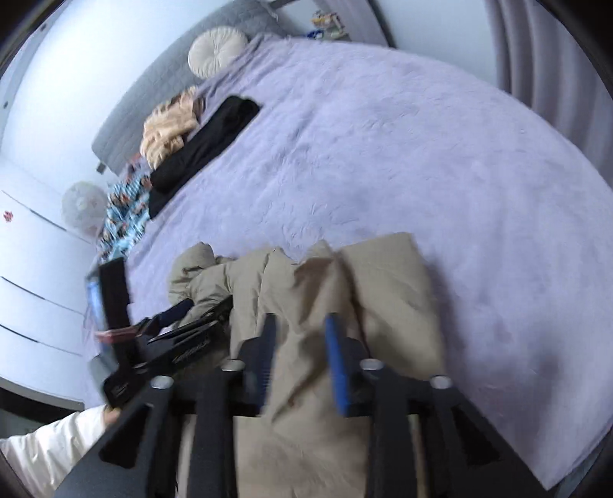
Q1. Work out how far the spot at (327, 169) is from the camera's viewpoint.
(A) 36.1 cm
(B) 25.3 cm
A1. A

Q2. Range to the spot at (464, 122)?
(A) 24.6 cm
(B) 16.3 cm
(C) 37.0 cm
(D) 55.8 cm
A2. A

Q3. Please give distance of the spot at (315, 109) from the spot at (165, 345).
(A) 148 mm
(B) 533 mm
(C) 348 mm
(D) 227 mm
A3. B

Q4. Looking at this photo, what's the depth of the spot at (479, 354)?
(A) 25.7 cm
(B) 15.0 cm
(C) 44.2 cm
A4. B

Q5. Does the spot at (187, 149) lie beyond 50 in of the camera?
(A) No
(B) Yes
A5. A

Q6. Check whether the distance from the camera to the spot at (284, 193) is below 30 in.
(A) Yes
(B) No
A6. A

